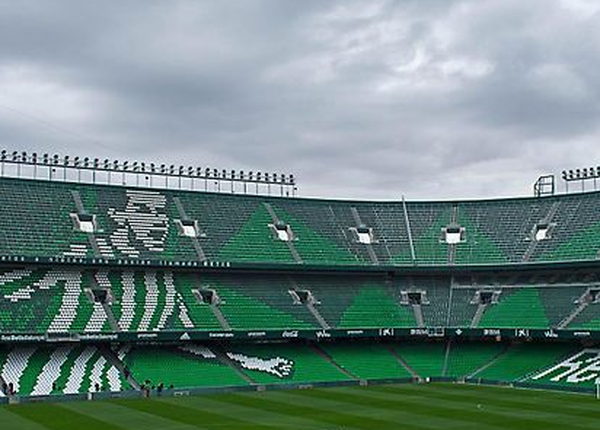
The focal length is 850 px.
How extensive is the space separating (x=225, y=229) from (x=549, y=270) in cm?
2942

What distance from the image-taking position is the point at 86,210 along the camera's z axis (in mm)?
73526

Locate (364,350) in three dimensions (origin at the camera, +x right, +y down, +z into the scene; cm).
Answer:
(568, 1186, 7443)

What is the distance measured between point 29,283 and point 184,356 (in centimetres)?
1312

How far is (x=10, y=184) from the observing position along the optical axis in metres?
73.0

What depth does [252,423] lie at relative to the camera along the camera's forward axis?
46.1 metres

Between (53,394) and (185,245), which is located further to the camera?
(185,245)

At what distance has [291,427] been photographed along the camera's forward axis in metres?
44.4

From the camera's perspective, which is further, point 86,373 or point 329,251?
point 329,251

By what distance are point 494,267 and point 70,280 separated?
37.3 metres

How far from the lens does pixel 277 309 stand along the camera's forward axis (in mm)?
72673

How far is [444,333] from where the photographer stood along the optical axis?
73.8 metres

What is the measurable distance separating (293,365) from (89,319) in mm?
16288

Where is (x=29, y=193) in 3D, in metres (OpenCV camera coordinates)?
(-22.79, -1.84, 72.96)

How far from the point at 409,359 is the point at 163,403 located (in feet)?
84.1

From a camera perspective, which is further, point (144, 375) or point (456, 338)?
point (456, 338)

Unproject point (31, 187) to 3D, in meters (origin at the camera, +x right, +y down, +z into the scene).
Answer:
(-22.86, -2.35, 73.59)

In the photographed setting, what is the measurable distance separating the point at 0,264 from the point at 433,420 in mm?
37466

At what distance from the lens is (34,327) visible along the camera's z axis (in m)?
62.3

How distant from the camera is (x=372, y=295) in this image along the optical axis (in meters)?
78.8

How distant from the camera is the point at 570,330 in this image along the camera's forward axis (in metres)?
66.3
